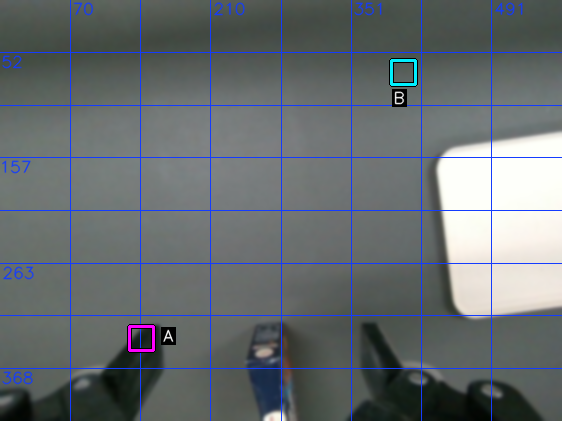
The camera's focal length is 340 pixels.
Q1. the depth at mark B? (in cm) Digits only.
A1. 20.4

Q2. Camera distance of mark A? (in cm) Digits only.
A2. 13.5

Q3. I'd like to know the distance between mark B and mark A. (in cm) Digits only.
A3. 19.9

